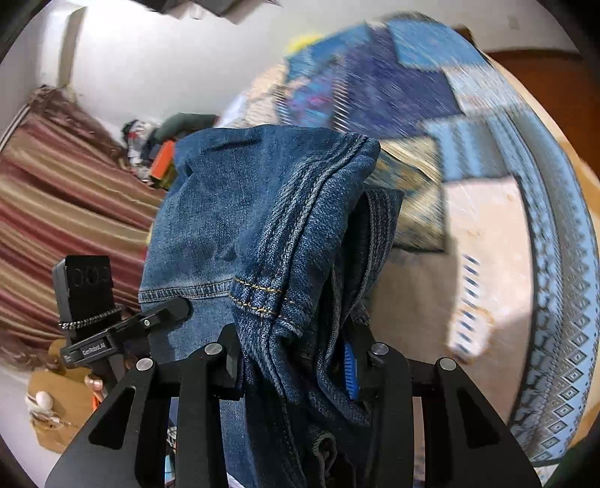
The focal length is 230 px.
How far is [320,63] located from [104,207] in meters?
1.885

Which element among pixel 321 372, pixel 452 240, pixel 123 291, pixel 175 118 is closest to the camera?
pixel 321 372

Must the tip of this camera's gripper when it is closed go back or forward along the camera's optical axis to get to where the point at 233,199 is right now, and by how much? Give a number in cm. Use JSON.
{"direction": "forward", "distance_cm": 2.8}

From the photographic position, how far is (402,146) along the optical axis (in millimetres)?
271

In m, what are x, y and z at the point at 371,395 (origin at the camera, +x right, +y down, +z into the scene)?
(0.026, 0.048, 0.062)

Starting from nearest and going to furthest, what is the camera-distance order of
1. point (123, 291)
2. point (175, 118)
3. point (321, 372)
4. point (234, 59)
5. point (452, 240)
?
point (321, 372) → point (452, 240) → point (234, 59) → point (175, 118) → point (123, 291)

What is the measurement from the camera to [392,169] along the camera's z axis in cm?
26.0

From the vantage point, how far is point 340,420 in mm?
78

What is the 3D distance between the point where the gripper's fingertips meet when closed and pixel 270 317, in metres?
0.051

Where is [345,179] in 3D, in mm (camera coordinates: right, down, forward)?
(22, -28, 90)

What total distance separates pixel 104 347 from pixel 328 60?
0.596 metres

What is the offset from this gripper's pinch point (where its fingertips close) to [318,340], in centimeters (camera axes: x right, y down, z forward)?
(1.0, 0.1, -4.0)

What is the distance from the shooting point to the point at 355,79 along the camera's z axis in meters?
0.316

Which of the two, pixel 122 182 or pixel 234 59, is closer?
pixel 234 59

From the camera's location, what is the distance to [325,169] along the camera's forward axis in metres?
0.092

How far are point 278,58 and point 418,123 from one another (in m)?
1.202

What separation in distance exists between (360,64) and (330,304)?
43.5 cm

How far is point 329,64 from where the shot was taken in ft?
1.193

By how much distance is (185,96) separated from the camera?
1.274 m

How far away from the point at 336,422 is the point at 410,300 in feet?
0.457

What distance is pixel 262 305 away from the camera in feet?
0.268

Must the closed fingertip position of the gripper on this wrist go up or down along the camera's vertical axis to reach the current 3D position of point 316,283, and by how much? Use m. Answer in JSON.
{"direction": "up", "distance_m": 0.023}

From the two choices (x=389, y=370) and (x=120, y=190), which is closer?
(x=389, y=370)

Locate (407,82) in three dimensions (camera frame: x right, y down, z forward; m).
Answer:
(0.199, -0.286, 0.287)

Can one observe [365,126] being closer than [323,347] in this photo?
No

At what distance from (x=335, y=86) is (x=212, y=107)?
4.719ft

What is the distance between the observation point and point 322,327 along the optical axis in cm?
9.1
